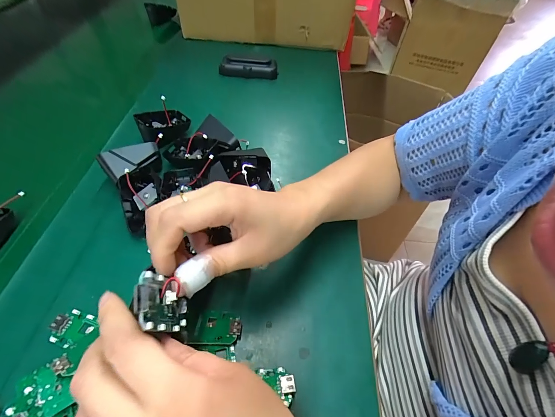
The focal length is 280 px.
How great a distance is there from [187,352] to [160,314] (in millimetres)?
27

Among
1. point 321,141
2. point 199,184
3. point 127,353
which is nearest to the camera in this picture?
point 127,353

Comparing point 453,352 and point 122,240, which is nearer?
point 453,352

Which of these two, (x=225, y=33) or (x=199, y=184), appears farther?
(x=225, y=33)

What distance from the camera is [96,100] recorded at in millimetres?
1317

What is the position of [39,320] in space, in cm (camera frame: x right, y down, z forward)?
(-21.1, 10.0, 24.9)

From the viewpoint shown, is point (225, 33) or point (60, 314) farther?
point (225, 33)

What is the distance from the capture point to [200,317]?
25.5cm

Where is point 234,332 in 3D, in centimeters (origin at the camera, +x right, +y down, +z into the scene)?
(-3.7, 10.8, 24.5)

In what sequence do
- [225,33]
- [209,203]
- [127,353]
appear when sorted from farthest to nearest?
[225,33]
[209,203]
[127,353]

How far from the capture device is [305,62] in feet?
1.95

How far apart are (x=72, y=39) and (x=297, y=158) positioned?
1.28 m

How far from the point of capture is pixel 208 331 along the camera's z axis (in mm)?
246

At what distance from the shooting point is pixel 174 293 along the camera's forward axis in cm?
16.6

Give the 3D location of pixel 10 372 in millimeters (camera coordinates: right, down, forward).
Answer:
(-213, 130, 224)

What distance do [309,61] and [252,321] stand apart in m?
0.55

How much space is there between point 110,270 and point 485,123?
0.36 m

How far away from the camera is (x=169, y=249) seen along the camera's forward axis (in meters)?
0.17

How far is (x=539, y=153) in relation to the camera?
18.6 centimetres

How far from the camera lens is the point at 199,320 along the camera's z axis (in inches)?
9.97

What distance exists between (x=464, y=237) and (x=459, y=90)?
2486 millimetres

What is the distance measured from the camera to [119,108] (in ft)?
4.50

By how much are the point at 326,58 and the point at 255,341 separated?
588mm
